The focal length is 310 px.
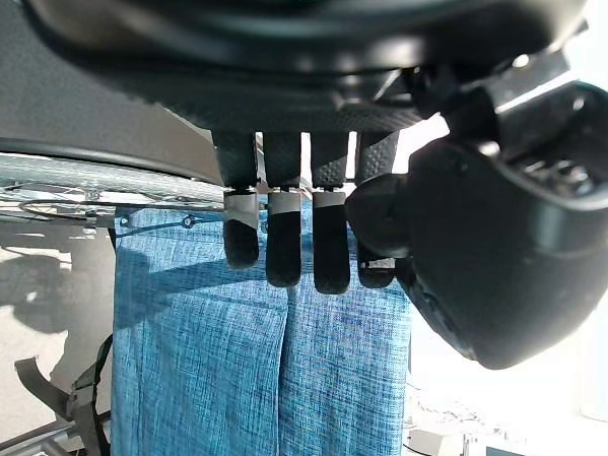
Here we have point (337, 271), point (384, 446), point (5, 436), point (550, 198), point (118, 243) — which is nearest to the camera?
point (550, 198)

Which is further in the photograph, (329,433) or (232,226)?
(329,433)

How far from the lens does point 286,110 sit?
0.07m

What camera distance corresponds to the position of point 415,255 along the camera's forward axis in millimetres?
71

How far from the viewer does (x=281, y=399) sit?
289 mm

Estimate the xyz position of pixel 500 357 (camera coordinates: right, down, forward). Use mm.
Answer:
(40, 26, 60)

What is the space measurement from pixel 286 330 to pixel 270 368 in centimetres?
4.0

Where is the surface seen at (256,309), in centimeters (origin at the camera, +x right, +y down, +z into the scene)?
(-4.9, 8.4, 31.5)

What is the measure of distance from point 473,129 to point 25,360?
925 millimetres

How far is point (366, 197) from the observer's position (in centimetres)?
8.0

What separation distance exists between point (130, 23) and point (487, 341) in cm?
8.1

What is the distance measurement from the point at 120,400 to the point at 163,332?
147 mm

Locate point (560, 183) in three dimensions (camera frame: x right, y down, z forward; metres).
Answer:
(0.039, -0.007, 0.045)

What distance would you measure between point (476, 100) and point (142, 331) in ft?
1.54

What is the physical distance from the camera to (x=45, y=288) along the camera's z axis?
2.293 ft

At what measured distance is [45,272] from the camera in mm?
699

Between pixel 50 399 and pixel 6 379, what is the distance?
0.12 m

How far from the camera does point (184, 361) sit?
1.199 feet

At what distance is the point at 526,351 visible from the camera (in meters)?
0.06

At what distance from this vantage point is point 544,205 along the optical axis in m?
0.04

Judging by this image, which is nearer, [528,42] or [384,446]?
[528,42]

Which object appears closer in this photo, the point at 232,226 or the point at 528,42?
the point at 528,42

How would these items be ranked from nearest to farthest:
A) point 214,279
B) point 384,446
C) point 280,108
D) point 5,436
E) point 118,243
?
point 280,108 → point 384,446 → point 214,279 → point 118,243 → point 5,436
